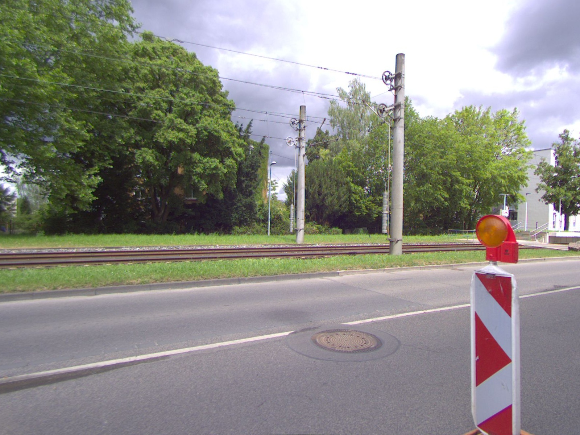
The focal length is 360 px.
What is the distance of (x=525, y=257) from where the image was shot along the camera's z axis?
1499 cm

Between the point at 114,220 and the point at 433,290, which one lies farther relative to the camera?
the point at 114,220

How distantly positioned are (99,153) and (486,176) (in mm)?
43293

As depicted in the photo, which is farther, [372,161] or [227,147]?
[372,161]

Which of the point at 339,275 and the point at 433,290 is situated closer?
the point at 433,290

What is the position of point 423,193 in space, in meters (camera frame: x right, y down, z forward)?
(16.95, -2.98, 44.47)

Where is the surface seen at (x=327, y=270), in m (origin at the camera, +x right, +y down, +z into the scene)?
(1.07, 1.43, 10.03)

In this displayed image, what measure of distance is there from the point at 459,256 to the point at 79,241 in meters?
16.7

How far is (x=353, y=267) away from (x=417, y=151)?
3136cm

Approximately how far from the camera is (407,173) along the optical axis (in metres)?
41.4

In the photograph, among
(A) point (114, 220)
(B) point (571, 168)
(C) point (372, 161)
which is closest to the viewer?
(A) point (114, 220)

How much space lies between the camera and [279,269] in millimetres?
9485

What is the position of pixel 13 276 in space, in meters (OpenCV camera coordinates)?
(-5.28, 1.09, 7.07)

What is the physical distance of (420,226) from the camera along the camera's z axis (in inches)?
1788

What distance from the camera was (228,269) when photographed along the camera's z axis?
8.94 metres

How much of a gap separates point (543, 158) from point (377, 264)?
62470 millimetres

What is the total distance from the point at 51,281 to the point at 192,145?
23316 millimetres

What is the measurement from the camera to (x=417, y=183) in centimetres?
4275

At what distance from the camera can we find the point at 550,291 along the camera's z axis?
7.80 m

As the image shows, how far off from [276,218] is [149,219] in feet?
37.7

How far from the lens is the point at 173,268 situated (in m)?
8.57

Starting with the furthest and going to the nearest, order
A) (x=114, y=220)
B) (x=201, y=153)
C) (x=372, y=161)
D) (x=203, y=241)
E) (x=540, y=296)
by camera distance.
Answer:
(x=372, y=161) → (x=114, y=220) → (x=201, y=153) → (x=203, y=241) → (x=540, y=296)

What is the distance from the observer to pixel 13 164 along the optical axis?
851 inches
